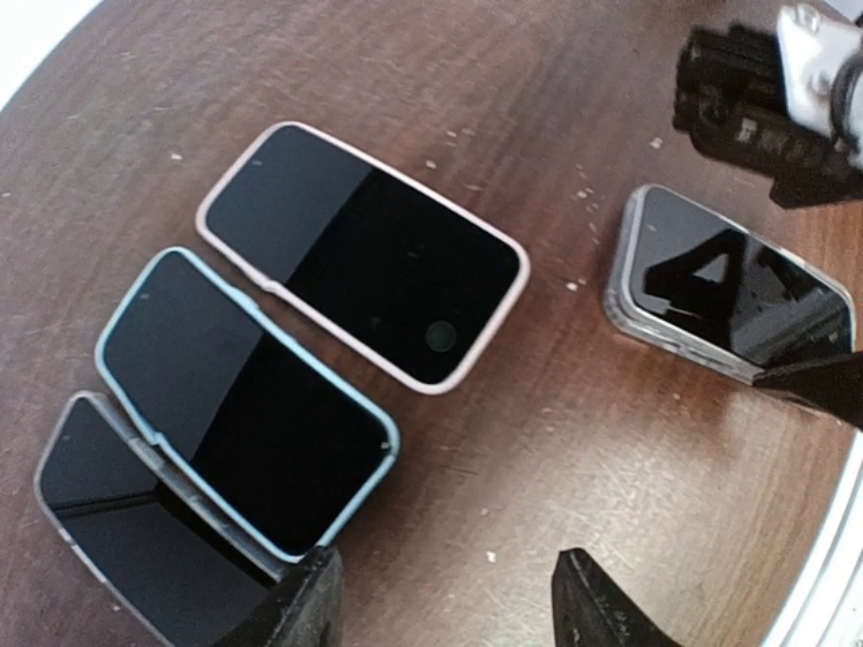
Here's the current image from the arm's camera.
Must the end effector translate rightward to align with the blue-edged phone seen at (277, 438)? Reply YES or NO. NO
What distance along the pointing axis separates the jaws from the blue-edged phone seen at (277, 438) in centimeters? about 7.7 centimetres
